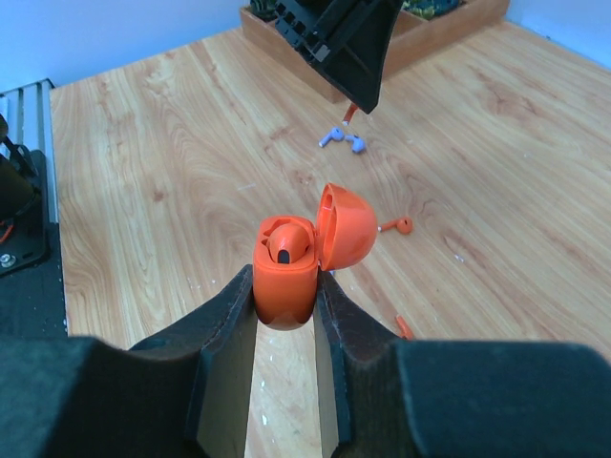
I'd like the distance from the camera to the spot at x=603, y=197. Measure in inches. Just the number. 14.3
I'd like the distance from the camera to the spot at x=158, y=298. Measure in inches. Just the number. 13.8
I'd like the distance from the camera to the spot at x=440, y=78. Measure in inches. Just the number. 20.2
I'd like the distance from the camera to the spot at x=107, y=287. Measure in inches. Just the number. 14.3
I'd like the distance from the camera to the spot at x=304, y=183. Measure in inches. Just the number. 16.5
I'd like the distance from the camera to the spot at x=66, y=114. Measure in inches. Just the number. 22.0
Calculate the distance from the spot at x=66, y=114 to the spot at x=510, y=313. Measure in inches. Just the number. 25.1
